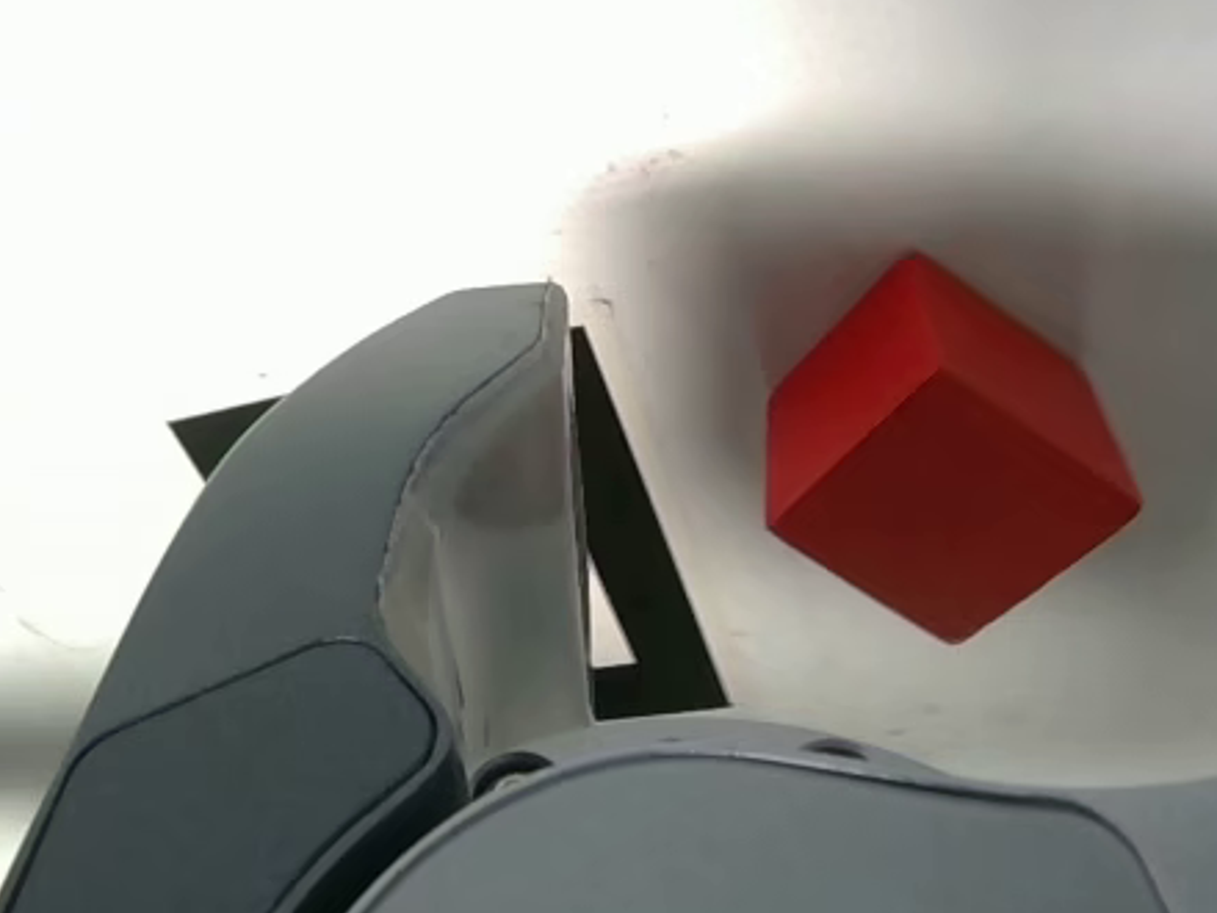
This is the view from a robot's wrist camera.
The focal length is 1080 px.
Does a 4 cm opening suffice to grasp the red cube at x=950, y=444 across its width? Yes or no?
no
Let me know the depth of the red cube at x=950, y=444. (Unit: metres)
0.16 m, roughly.
